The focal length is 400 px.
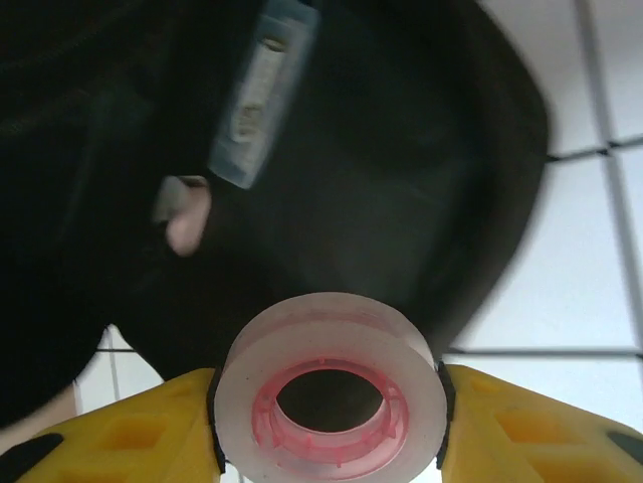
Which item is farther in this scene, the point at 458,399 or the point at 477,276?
the point at 477,276

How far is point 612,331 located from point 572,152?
0.301ft

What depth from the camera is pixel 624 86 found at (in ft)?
0.617

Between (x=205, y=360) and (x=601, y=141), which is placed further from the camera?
(x=205, y=360)

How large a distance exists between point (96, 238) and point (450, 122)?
262 millimetres

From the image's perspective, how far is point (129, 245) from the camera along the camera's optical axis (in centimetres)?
31.1

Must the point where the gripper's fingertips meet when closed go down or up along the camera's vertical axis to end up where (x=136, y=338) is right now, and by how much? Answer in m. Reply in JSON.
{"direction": "down", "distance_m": 0.035}

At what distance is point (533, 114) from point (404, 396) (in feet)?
0.605

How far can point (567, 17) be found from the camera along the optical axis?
7.85 inches

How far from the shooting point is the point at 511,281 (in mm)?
220

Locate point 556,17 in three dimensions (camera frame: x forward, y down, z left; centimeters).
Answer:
(20.2, -11.7, -12.1)

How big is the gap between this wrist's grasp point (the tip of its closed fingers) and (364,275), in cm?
16.9

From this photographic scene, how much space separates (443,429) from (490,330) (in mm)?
166

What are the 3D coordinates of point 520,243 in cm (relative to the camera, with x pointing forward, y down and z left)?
(21.4, -0.2, -10.9)

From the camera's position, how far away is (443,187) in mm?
228

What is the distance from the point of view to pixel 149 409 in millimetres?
72

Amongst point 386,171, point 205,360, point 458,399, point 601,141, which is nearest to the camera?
point 458,399

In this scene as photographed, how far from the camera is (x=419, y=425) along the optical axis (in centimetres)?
8.0

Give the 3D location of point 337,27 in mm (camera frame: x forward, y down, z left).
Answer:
(248, -137, -10)

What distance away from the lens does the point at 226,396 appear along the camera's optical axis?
78 millimetres

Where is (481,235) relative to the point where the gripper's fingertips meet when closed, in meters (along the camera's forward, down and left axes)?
(0.123, -0.040, -0.086)

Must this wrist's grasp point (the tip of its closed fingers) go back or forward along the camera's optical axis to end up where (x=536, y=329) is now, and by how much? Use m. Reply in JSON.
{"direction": "forward", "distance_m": 0.121}

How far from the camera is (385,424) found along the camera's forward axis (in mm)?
84

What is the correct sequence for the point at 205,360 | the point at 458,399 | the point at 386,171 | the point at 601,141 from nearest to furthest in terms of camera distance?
the point at 458,399, the point at 601,141, the point at 386,171, the point at 205,360

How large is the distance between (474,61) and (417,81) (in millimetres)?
36

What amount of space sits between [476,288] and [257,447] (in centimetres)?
17.0

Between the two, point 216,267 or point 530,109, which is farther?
point 216,267
